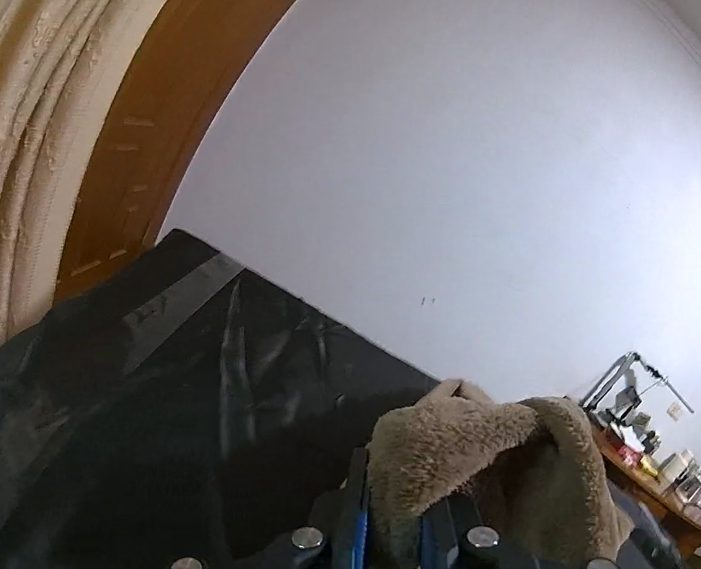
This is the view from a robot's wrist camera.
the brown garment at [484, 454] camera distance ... 0.09 m
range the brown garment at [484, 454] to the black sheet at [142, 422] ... 0.24 m
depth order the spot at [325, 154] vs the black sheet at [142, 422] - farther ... the spot at [325, 154]
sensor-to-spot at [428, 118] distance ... 1.49 m
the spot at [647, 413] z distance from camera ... 1.65 m
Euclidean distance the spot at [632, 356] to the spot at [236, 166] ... 2.05 m
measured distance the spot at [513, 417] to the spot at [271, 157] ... 1.63 m
